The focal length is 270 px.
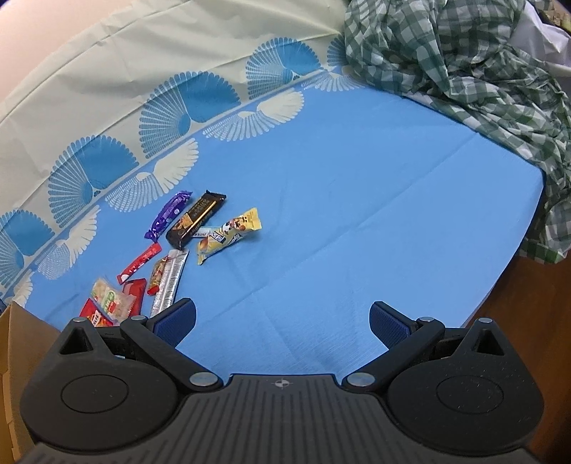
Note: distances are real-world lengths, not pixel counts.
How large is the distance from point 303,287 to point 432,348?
0.814ft

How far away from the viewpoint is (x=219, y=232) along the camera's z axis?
369 mm

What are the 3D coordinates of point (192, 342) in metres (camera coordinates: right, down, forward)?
(-0.116, 0.132, 0.309)

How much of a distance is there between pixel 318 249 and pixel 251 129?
0.380 metres

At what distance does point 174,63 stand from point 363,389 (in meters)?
0.686

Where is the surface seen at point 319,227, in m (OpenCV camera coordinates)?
(0.050, -0.016, 0.369)

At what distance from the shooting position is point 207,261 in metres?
0.384

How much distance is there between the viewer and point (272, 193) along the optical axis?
0.435m

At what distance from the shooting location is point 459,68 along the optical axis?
0.453 meters

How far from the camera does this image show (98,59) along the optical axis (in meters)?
0.397

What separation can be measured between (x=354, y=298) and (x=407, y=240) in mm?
106

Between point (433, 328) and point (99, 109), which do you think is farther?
point (99, 109)

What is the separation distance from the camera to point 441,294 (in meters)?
0.267

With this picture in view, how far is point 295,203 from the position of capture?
1.338 ft

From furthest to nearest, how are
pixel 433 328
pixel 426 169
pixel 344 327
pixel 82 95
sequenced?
pixel 82 95, pixel 426 169, pixel 344 327, pixel 433 328

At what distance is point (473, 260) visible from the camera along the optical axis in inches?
10.99

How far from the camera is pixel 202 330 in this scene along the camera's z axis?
31.6cm

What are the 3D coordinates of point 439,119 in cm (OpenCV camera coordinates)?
(33.4, -25.7, 45.8)

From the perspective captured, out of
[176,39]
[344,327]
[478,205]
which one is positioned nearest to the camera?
[344,327]

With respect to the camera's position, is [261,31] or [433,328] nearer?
[433,328]

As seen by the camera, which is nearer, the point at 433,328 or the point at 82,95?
the point at 433,328

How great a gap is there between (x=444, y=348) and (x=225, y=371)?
0.862ft

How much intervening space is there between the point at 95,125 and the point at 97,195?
6.94 inches
